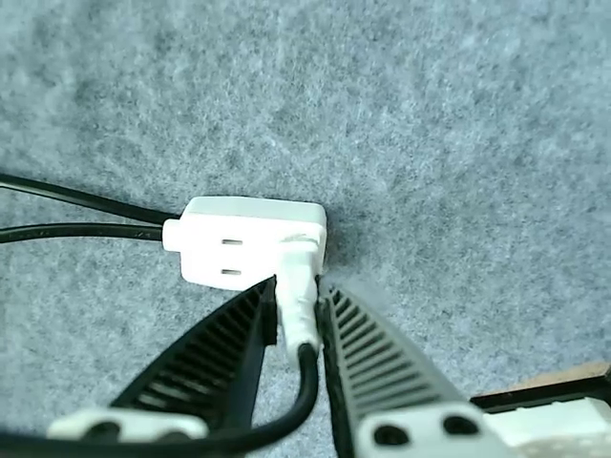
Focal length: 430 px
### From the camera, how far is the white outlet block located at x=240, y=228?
It's roughly 15.8 cm from the lens.

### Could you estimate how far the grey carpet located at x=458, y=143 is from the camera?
It's roughly 15.6 cm from the lens.

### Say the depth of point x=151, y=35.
Around 14.6 cm.

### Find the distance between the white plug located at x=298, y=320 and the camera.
That's 12.0 cm.

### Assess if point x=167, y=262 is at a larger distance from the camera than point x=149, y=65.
yes

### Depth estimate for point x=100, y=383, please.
Estimated at 20.8 cm.

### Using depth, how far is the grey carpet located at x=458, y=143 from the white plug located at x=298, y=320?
Straight line: 8.8 cm.

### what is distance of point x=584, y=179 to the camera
The camera is 15.9 cm from point x=584, y=179.

